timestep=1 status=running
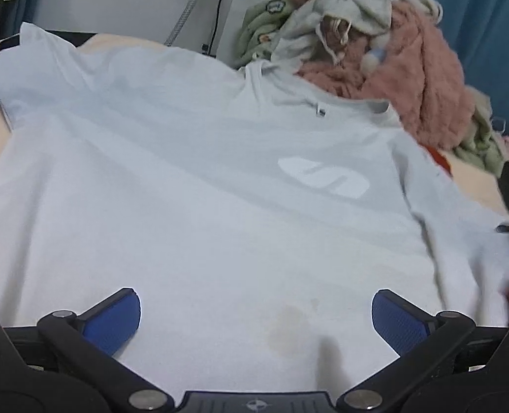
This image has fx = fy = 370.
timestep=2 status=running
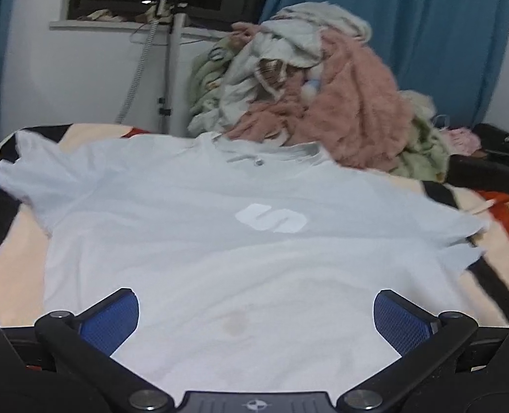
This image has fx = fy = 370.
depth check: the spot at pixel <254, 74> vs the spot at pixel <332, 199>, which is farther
The spot at pixel <254, 74>

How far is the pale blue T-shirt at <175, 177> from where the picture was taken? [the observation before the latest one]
~10.5 inches

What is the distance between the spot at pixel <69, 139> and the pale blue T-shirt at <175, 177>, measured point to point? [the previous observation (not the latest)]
~3.6 inches

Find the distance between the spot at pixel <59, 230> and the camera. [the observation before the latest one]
~7.3 inches

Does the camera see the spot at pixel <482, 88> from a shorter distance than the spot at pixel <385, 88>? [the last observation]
No

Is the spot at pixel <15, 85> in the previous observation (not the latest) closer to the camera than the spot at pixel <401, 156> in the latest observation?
Yes

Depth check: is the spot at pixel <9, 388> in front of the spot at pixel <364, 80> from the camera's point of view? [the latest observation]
Yes

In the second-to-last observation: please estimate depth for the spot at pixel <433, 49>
~38.2 inches

